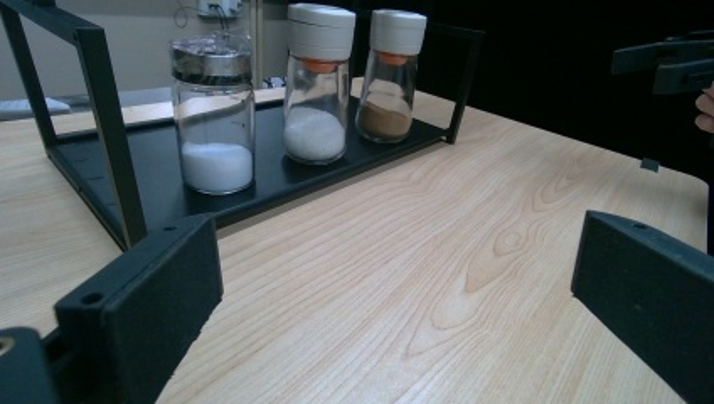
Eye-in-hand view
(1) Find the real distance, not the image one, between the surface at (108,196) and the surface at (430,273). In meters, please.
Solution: 0.265
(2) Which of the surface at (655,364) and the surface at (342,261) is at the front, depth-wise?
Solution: surface at (655,364)
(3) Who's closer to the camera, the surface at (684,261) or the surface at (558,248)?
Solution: surface at (684,261)
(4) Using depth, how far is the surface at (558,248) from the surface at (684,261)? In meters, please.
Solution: 0.284
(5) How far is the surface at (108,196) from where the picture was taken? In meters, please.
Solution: 0.296
